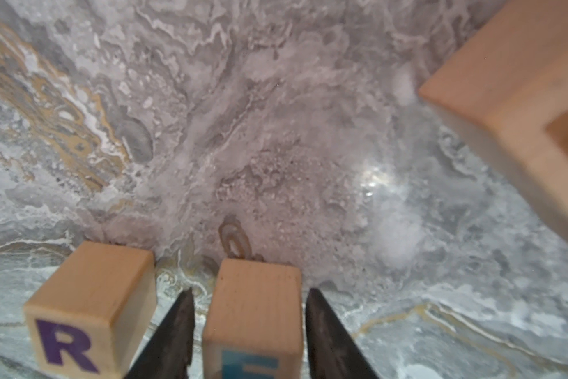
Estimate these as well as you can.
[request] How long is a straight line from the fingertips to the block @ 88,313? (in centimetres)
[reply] About 5.0 centimeters
